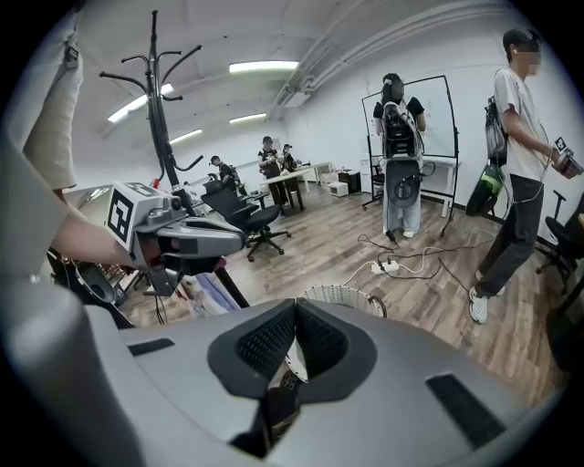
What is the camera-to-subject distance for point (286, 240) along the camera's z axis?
1.883m

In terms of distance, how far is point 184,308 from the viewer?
109.2cm

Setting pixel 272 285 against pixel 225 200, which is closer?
pixel 272 285

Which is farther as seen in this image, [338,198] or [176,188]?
[338,198]

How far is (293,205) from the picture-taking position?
311.0cm

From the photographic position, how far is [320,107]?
313.6 cm

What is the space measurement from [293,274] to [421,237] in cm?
144.3

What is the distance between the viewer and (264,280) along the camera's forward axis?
1.295m

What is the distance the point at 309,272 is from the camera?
126.3 cm

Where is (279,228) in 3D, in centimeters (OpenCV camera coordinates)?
(-28.3, -6.3, 228.2)

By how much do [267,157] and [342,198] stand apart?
183.2 centimetres

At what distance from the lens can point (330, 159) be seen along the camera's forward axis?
3.781 metres

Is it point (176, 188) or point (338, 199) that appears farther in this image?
point (338, 199)

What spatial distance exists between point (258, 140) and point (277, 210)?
4.992 meters

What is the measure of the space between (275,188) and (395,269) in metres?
2.634

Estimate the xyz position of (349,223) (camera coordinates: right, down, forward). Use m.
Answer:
(0.752, -0.132, 1.897)

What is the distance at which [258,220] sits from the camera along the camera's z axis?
56.99 inches

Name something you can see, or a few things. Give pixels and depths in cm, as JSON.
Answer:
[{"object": "basket", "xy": [345, 297], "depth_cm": 61.1}, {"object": "power strip", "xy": [388, 265], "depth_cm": 102.4}]
